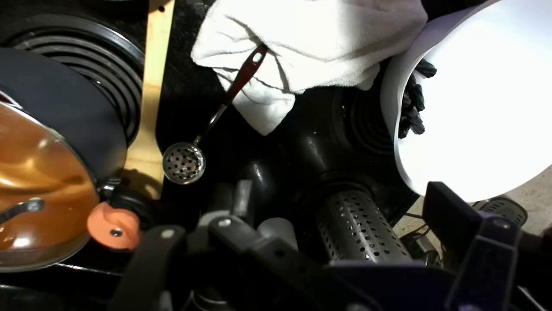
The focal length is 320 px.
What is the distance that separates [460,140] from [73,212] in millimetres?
567

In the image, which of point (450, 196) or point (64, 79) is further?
point (64, 79)

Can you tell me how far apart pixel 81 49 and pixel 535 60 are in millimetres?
574

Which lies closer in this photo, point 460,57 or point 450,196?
point 450,196

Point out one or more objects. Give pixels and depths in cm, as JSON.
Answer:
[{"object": "wooden spatula", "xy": [153, 86], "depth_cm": 41.4}, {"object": "white towel", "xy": [319, 39], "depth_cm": 38.7}, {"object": "slotted ladle", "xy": [184, 163], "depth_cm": 47.7}]

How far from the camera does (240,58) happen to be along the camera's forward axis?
1.294ft

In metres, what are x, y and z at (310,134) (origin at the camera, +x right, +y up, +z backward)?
(0.051, 0.035, -0.505)

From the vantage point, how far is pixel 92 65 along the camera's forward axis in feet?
1.28

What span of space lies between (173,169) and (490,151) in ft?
1.57

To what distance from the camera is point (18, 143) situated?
16.34 inches

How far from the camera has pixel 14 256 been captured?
14.42 inches

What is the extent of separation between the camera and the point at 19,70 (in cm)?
30.2

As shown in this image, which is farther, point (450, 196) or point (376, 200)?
point (376, 200)

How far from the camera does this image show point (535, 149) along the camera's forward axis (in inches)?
17.29

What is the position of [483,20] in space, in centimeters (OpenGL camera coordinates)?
(26.7, 17.7, -41.3)

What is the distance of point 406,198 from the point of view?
619 millimetres

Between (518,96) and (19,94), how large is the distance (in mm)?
591

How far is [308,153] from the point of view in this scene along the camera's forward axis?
1.722 ft
